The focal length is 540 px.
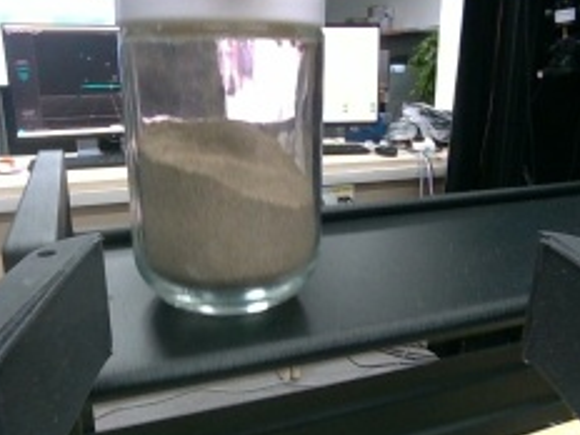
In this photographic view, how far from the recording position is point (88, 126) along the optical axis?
1.670m

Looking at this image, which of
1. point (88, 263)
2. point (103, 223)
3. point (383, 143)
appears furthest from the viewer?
point (383, 143)

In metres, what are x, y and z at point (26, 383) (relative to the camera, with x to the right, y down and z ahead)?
(-0.035, 0.022, 0.071)

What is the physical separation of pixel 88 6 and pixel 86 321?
3.975m

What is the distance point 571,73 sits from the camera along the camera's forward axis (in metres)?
1.155

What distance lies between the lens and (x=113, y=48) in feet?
5.382

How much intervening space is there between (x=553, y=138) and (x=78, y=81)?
132.0 cm

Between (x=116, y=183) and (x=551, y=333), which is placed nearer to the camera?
(x=551, y=333)

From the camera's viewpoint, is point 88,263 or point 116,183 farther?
point 116,183

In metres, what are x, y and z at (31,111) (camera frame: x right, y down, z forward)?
(-0.780, -0.320, 1.615)

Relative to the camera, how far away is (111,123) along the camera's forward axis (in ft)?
5.538

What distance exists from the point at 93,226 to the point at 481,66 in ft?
3.302

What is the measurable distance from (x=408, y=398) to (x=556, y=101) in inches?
45.68

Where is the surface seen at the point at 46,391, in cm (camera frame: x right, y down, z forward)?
(-3.5, 2.5, 7.7)

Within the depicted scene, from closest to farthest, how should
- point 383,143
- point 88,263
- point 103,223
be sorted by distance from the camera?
point 88,263 → point 103,223 → point 383,143

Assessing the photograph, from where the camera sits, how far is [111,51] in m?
1.640

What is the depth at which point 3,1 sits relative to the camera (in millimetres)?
3436

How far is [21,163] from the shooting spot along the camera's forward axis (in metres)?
1.563

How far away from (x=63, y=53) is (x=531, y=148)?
4.342ft

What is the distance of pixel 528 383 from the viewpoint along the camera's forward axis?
0.946 ft

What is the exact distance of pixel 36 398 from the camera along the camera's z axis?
7.3 centimetres

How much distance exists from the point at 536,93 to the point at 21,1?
3.374 metres
